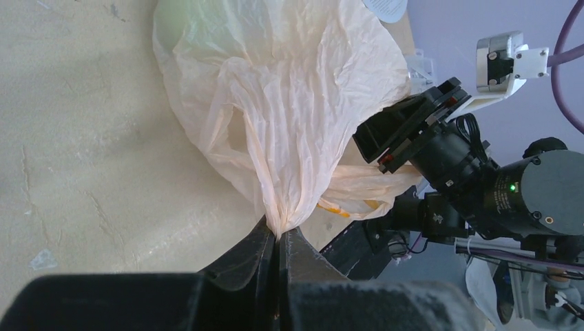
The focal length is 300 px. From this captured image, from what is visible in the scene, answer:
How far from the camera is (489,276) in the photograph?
1008mm

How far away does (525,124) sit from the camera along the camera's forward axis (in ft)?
2.067

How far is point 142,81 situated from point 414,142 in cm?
27.3

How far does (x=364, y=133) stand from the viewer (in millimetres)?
312

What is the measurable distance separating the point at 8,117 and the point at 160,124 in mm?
114

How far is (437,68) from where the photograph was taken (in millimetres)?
703

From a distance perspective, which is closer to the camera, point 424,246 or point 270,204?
point 270,204

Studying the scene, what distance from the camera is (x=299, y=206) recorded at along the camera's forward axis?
4.96 inches

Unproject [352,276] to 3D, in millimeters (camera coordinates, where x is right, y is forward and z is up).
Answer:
(95, 505, -186)

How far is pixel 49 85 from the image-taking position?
0.815 ft

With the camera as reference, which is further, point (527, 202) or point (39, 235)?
point (39, 235)

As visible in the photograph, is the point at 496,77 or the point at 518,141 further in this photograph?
the point at 518,141

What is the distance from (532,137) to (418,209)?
0.334 m

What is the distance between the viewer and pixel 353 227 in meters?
0.518

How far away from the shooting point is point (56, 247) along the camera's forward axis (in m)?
0.248

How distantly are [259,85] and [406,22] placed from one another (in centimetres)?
66.4

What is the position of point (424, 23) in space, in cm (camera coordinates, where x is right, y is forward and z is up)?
(29.7, 68.2, 33.7)

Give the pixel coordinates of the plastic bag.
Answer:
(289, 89)
